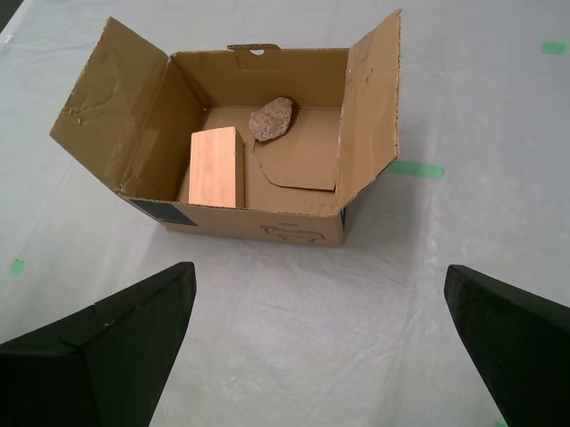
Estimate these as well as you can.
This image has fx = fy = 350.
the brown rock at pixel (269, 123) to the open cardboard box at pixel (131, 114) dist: 16.4 centimetres.
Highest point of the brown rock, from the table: 2.8 centimetres.
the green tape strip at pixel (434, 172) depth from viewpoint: 40.4 centimetres.
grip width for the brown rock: 5.8 centimetres.
